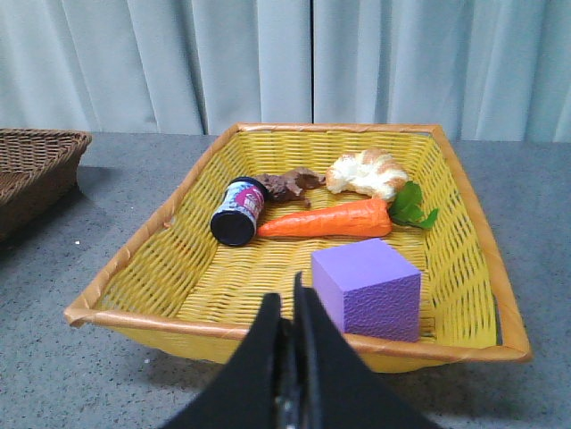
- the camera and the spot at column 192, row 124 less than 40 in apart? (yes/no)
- Yes
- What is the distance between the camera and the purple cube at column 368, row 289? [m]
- 0.292 m
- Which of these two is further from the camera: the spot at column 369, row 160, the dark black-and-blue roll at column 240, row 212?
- The spot at column 369, row 160
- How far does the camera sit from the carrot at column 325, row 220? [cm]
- 45.8 cm
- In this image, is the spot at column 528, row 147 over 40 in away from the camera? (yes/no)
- No
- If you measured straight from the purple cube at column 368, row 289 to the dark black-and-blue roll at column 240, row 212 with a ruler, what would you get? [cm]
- 18.4 cm
